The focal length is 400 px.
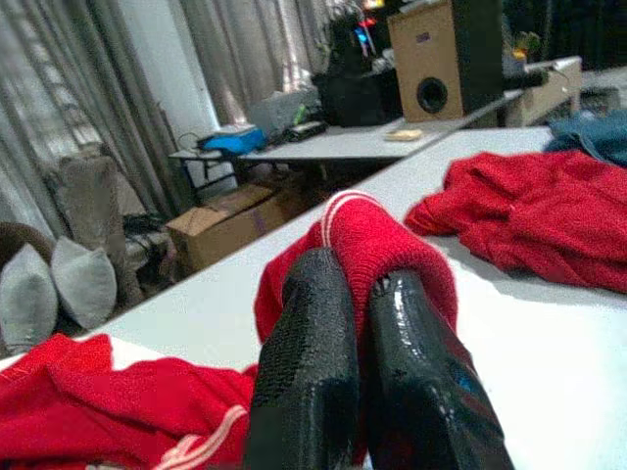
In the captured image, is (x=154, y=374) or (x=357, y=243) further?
(x=154, y=374)

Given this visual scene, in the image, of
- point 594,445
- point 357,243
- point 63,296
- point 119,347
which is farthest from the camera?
point 63,296

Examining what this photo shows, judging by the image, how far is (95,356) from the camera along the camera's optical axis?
473 millimetres

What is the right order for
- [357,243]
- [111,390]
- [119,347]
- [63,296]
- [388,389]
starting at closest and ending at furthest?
1. [388,389]
2. [357,243]
3. [111,390]
4. [119,347]
5. [63,296]

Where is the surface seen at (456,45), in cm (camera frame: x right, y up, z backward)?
(38.8, 52.3, -107.9)

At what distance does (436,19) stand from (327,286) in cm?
122.1

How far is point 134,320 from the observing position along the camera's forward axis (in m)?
0.577

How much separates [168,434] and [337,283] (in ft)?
0.993

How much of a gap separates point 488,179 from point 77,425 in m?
0.539

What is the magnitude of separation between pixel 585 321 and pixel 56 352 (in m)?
0.579

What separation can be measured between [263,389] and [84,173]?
1281 mm

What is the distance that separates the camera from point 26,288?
102.0cm

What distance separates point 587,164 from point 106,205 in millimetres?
1140

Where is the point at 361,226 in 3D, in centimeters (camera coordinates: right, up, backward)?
(1.1, 0.2, -8.9)

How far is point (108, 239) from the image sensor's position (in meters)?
1.160

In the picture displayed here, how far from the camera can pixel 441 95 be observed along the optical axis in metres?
1.179

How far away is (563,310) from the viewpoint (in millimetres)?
375

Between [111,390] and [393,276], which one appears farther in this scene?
[111,390]

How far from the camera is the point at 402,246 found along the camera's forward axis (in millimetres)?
79

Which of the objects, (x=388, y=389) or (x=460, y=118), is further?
(x=460, y=118)

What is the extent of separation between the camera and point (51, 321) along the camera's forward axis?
1065mm

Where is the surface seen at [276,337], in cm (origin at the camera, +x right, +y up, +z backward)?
(-0.6, -1.7, -6.8)

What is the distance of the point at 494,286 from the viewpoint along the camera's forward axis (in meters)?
0.435
